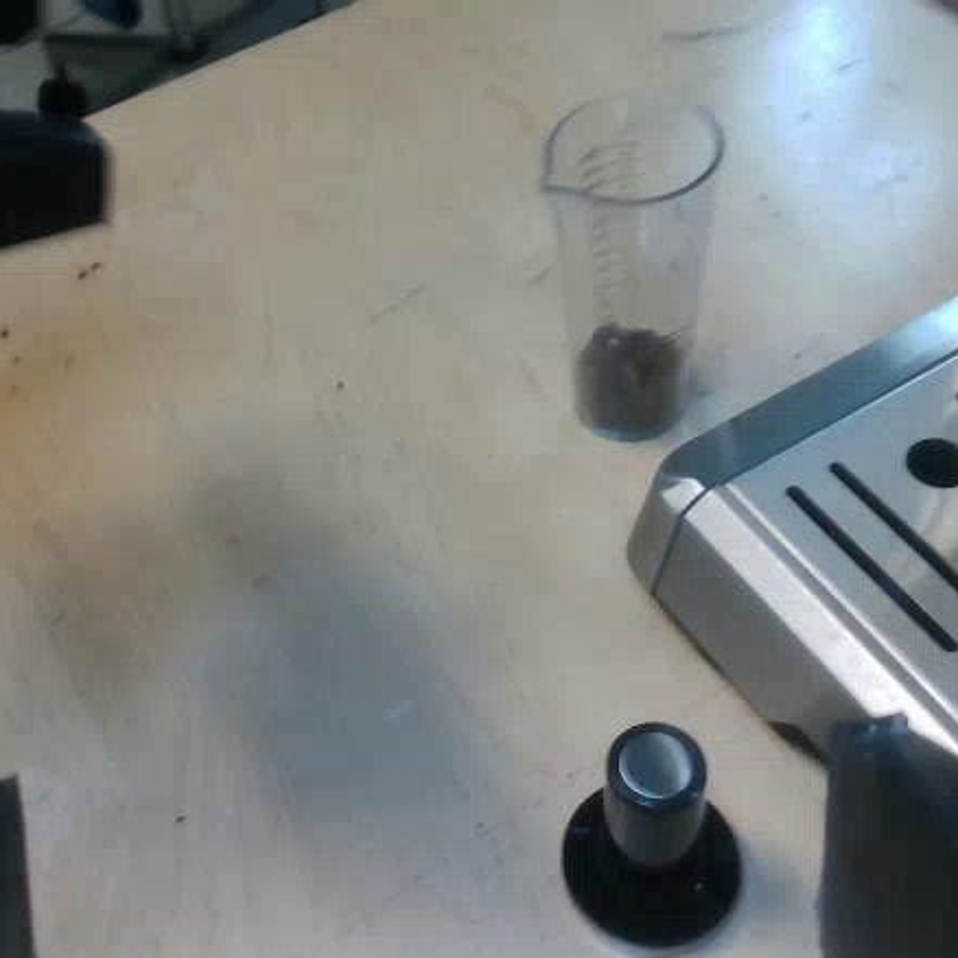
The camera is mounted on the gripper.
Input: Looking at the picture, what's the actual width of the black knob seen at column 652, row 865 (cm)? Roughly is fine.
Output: 5 cm
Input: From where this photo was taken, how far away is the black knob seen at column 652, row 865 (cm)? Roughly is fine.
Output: 36 cm
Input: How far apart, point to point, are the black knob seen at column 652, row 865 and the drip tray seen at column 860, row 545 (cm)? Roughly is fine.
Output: 11 cm
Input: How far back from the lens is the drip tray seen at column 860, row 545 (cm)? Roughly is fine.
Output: 38 cm
